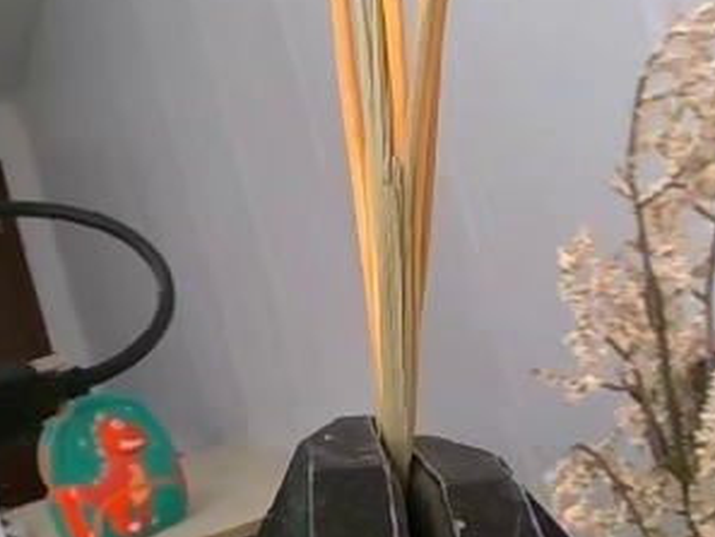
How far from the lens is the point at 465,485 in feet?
0.258

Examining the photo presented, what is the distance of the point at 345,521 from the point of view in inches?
2.78

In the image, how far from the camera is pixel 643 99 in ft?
0.821

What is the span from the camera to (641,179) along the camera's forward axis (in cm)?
26.1

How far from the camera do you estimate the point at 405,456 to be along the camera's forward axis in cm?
8.3
